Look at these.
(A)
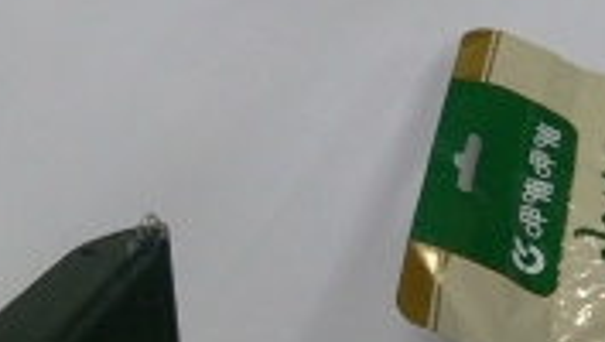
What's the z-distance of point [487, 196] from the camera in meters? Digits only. 0.229
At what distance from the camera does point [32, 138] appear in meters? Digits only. 0.327
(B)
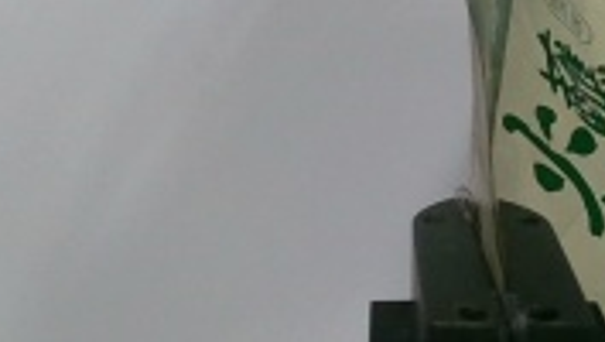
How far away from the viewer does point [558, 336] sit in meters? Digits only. 0.078
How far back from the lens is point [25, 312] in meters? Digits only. 0.204
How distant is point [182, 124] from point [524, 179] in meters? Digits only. 0.116
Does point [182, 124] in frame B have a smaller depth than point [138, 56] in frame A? Yes
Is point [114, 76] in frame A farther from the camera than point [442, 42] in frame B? Yes
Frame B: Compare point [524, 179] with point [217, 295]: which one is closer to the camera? point [524, 179]
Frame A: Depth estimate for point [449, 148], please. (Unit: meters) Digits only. 0.237
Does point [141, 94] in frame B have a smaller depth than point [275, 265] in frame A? Yes
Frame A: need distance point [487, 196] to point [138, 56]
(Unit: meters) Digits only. 0.176
